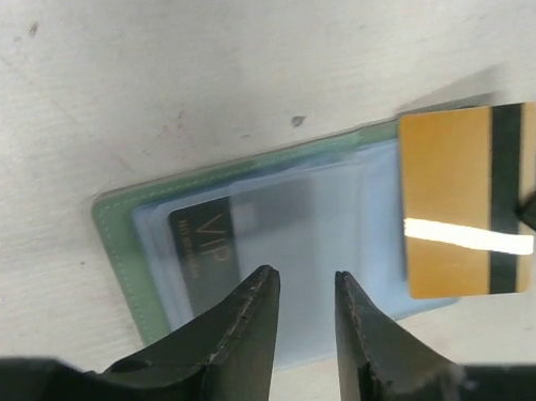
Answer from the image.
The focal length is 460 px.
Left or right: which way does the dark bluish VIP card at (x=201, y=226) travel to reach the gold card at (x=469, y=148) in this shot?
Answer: right
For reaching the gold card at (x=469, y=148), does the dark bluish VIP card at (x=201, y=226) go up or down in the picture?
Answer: up
